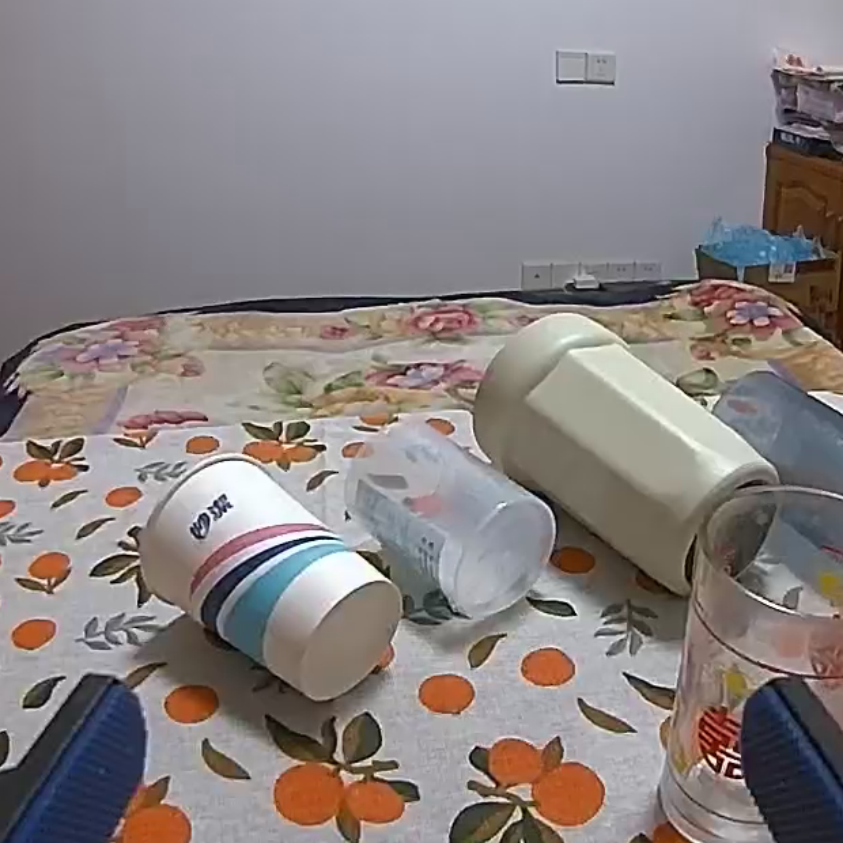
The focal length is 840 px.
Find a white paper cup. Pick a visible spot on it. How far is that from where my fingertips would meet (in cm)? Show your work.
Where the fingertips would meet: at (443, 679), depth ≈ 13.1 cm
White paper cup: at (237, 552), depth ≈ 29.3 cm
Ahead = object depth − fingertip depth = 29.3 − 13.1 = 16.2 cm
Right of the fingertips ≈ -7.4 cm
Down from the fingertips ≈ -0.2 cm
Distance = √(ahead² + right² + down²) = √(16.2² + (-7.4)² + (-0.2)²) = 17.8 cm
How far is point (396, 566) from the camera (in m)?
0.382
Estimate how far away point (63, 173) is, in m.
1.980
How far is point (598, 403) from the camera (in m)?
0.367
